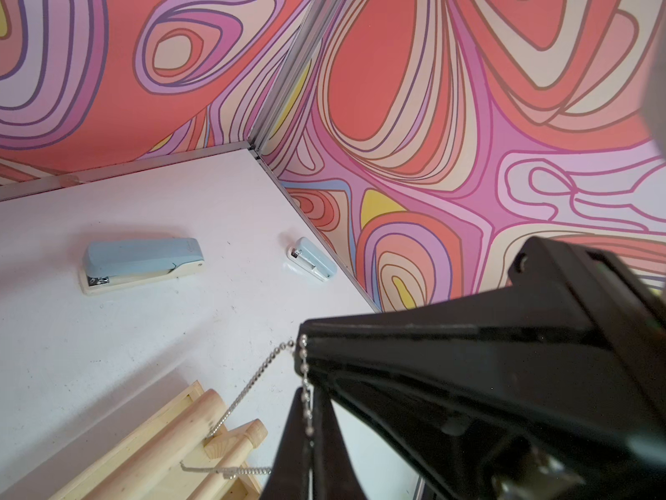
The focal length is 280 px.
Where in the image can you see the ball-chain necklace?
[254, 380]

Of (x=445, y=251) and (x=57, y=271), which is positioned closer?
(x=57, y=271)

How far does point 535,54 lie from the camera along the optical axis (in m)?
0.424

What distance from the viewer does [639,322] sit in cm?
8.0

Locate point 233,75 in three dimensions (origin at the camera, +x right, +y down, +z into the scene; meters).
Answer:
(-0.190, -0.312, 0.511)

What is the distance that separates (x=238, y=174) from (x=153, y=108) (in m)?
0.199

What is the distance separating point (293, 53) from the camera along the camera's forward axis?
1.888 ft

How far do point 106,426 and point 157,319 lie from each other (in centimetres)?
12.2

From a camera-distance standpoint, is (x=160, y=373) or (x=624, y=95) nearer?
(x=160, y=373)

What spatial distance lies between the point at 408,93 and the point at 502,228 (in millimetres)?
284

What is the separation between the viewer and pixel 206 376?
375 millimetres

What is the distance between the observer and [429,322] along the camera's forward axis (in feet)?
0.279

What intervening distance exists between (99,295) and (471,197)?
0.607 meters

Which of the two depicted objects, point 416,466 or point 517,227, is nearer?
point 416,466

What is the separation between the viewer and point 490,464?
0.290 ft

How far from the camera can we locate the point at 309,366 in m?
0.093

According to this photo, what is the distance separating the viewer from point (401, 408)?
0.316ft

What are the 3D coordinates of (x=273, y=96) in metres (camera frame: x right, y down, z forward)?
(-0.141, -0.335, 0.633)
